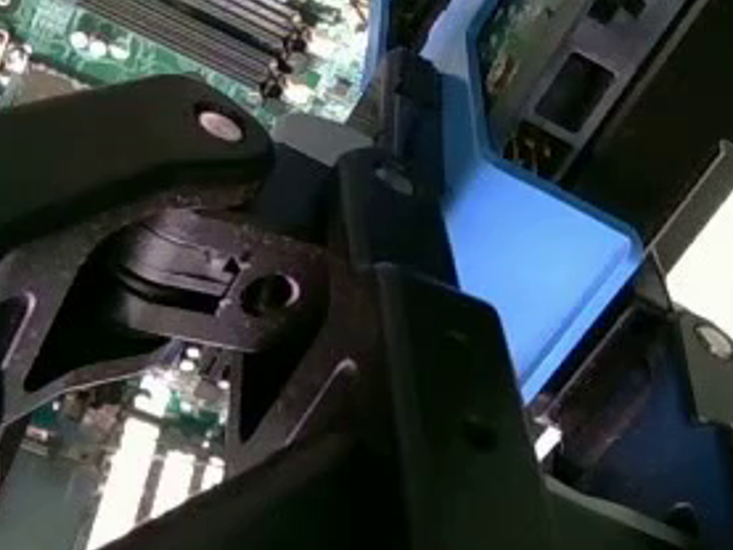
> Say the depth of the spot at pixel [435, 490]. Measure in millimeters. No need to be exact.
76 mm.
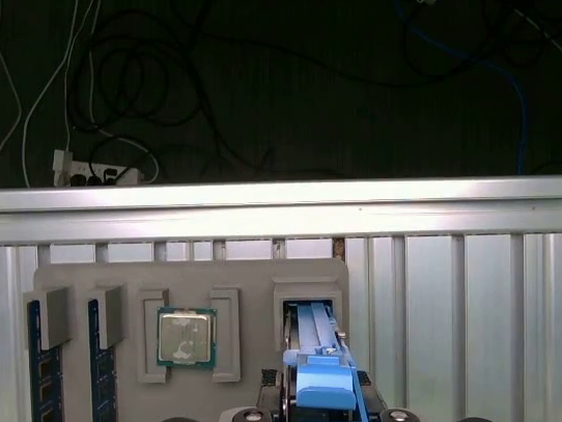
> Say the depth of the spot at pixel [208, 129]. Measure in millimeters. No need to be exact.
1114 mm.
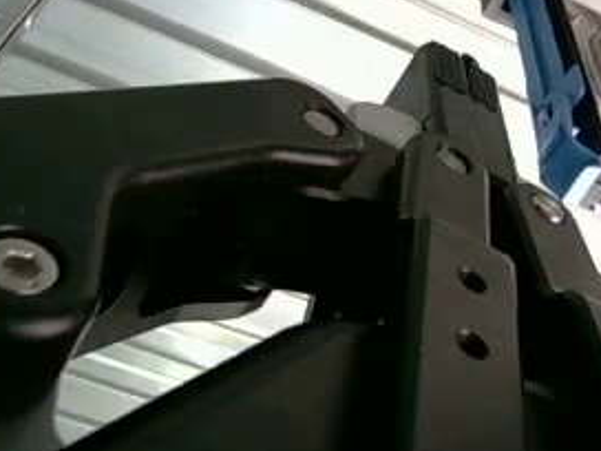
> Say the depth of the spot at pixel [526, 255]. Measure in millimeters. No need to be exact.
115 mm.
